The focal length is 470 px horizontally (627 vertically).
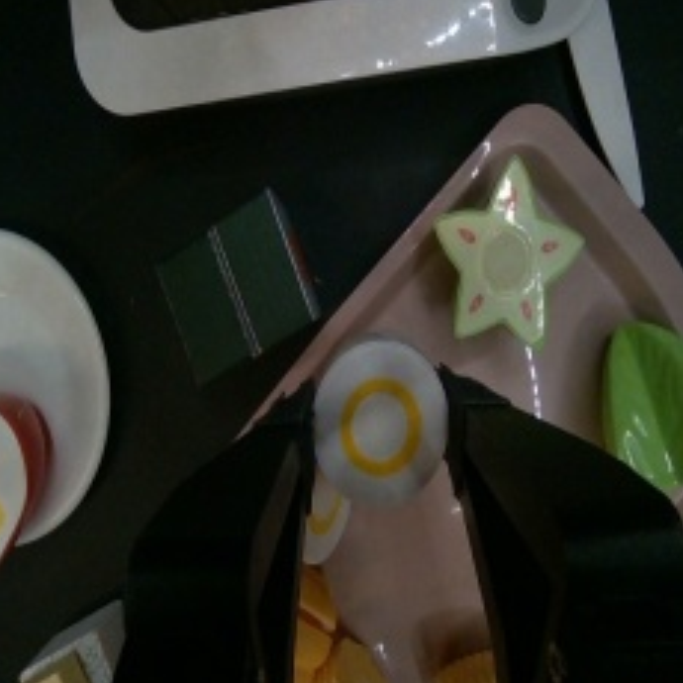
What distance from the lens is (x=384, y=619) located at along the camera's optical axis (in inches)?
9.38

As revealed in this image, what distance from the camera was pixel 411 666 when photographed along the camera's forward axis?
0.779 feet

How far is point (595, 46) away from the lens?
227 mm

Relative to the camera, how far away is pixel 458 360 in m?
0.233

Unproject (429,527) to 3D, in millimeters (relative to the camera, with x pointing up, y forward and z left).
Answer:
(-71, 237, -45)

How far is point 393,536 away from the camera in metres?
0.237

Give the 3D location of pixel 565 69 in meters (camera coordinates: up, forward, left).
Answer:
(0.103, 0.231, -0.114)

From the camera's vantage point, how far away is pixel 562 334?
0.229 meters

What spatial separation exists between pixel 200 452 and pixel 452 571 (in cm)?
13.9

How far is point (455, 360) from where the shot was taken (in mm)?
234

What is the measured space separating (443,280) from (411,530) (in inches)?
3.80

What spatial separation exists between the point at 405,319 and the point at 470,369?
0.125ft

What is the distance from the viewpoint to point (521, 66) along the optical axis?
23.2cm
